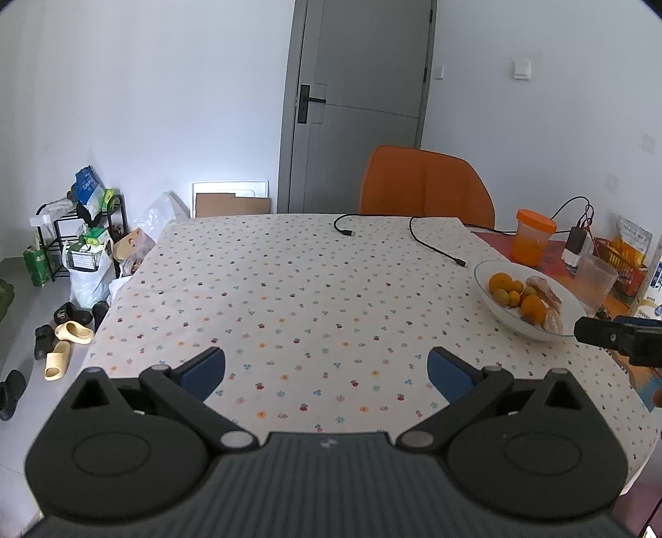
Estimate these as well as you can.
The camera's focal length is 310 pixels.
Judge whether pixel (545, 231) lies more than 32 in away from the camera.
No
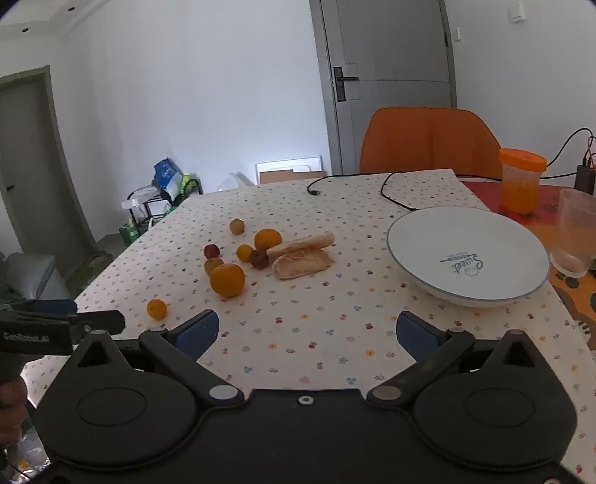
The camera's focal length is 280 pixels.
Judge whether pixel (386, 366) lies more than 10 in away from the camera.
No
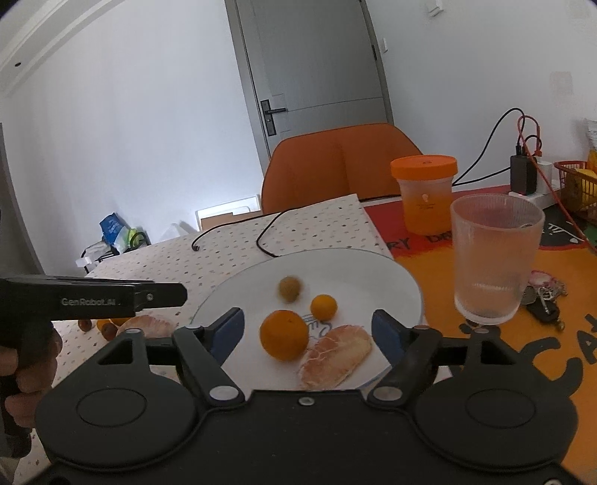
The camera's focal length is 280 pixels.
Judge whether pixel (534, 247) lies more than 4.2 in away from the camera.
Yes
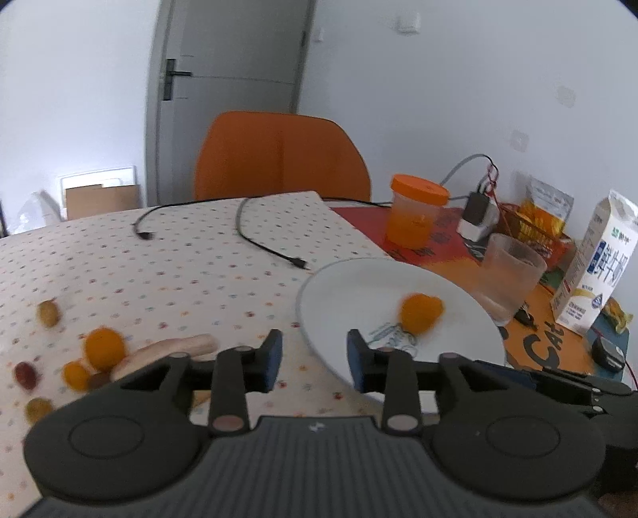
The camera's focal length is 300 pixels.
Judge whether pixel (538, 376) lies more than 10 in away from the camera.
No
